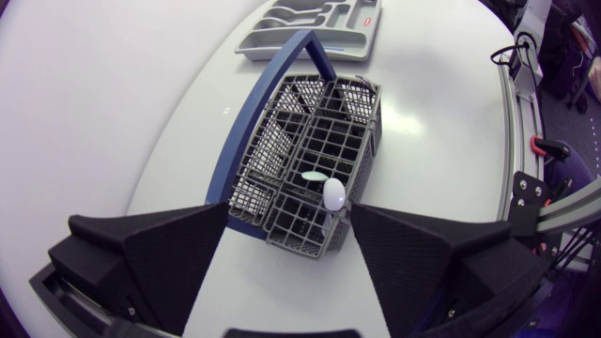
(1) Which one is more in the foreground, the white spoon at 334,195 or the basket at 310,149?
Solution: The white spoon is closer to the camera.
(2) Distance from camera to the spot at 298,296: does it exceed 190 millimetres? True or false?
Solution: true
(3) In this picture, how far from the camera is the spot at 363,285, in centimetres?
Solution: Roughly 25.5 centimetres from the viewpoint.
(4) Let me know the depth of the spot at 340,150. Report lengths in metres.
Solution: The spot at 340,150 sits about 0.236 metres away.
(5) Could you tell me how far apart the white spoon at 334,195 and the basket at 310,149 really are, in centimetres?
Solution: Somewhere around 6.7 centimetres.
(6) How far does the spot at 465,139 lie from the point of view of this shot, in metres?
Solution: Maybe 0.271 metres.
